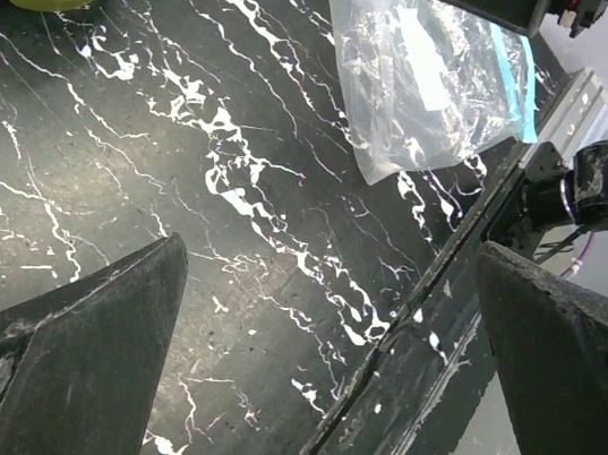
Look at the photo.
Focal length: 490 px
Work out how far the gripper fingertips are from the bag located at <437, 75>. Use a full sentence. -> The gap from the gripper tips to the bag located at <437, 75> is around 17.2 inches.
